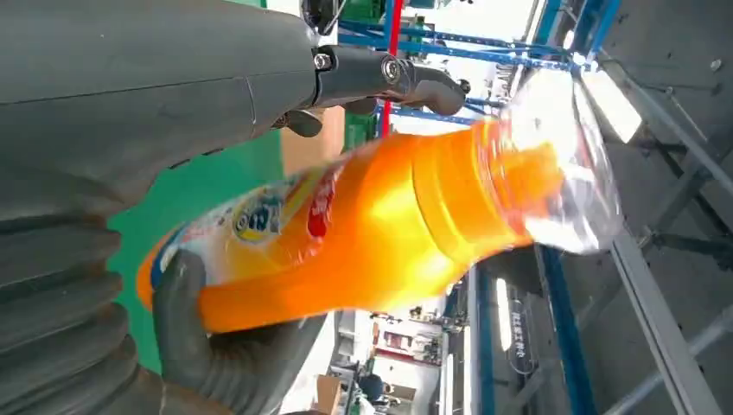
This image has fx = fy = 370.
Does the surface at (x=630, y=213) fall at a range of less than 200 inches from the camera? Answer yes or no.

yes

